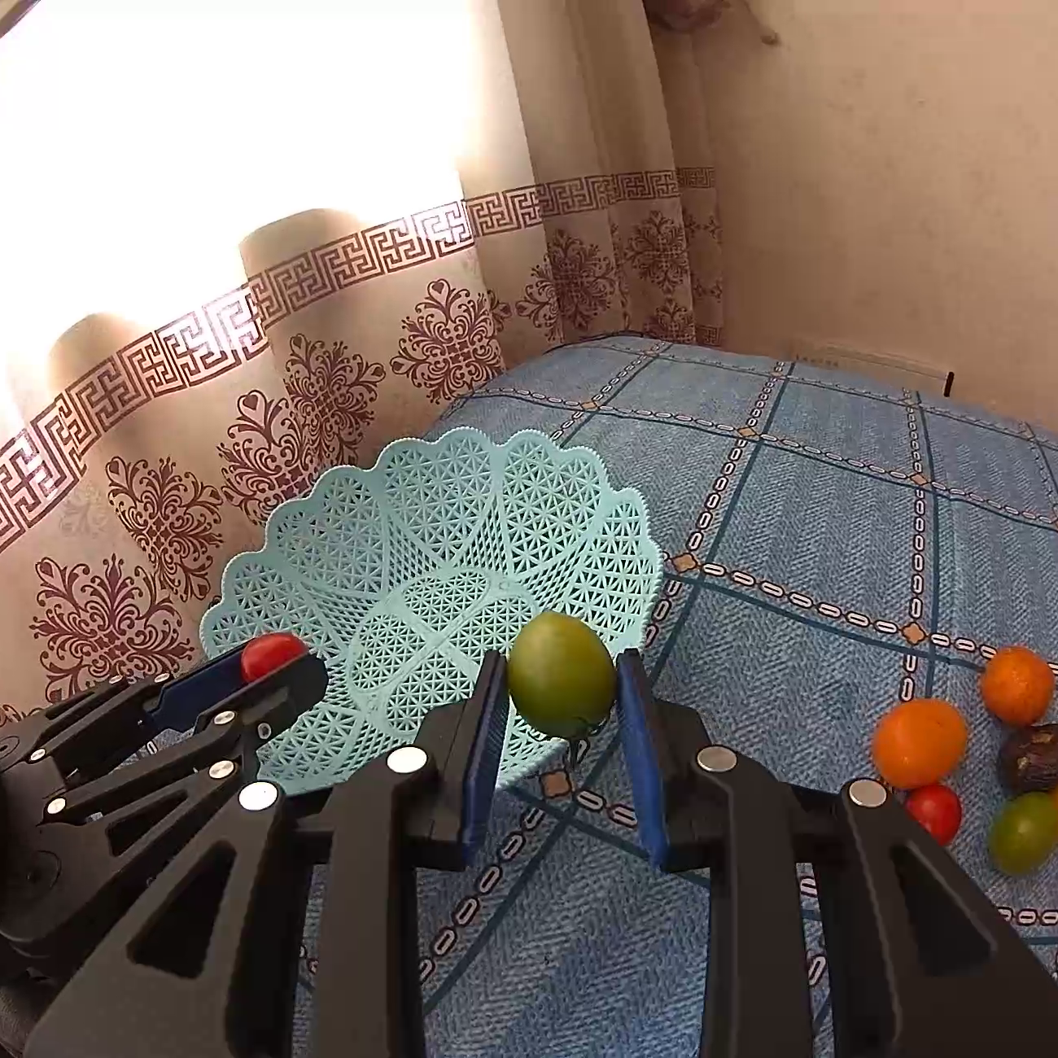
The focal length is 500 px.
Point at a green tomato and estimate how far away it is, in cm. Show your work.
Location: (559, 666)
Edge pixels: (520, 630), (599, 722)
Size in the image = sqrt((599 - 520)^2 + (722 - 630)^2) = 121 px
Physical size ≈ 3.0 cm
Distance from the camera = focal length * physical size / size in the image = 500 * 3.0 / 121 = 12.4 cm
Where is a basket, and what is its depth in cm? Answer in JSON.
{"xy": [410, 567], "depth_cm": 28.5}
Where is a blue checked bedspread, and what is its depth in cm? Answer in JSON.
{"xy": [853, 538], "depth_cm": 25.2}
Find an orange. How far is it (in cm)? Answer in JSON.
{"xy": [916, 744], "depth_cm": 14.2}
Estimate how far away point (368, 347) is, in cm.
45.2
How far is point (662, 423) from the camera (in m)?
0.35
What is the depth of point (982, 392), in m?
0.84
